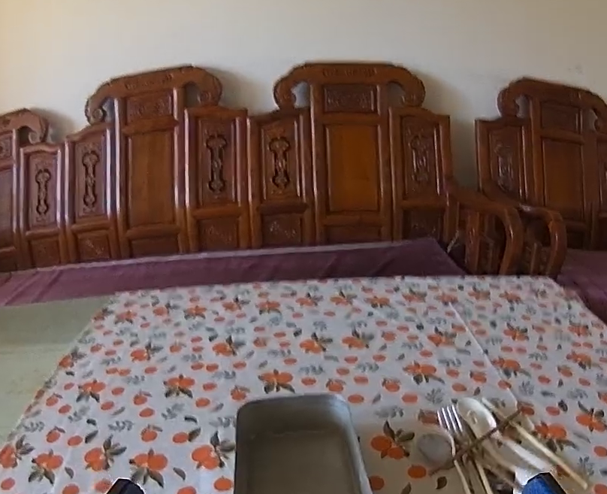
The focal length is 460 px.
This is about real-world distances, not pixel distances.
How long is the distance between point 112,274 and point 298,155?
2.433 feet

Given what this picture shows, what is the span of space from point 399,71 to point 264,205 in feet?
2.219

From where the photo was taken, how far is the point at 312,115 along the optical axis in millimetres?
1584

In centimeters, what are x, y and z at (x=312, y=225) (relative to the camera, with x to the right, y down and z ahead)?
(3.2, -7.6, 160.7)

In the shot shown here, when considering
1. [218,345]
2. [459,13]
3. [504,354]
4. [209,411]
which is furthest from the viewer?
[459,13]

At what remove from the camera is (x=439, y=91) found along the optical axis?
5.267 ft

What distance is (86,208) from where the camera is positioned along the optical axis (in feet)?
5.287

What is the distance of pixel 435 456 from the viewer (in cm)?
43.5

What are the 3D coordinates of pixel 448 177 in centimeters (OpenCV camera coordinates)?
(50.4, -26.3, 158.2)

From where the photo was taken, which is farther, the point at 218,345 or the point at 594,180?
the point at 594,180

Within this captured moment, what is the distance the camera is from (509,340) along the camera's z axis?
70.5cm

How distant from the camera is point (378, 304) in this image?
0.853 metres

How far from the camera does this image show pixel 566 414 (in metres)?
0.509

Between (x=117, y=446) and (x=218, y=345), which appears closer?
(x=117, y=446)

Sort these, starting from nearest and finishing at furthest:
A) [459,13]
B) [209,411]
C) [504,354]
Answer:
[209,411] < [504,354] < [459,13]

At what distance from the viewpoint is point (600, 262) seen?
1382mm

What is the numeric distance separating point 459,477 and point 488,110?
1.517m

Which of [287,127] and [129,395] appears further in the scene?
[287,127]

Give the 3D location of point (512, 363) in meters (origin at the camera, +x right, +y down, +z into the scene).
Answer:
(0.320, 0.168, 0.638)

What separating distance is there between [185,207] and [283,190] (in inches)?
13.77

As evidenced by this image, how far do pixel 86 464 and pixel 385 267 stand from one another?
41.17 inches

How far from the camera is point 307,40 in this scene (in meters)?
1.571

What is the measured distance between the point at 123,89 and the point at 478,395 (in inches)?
61.61
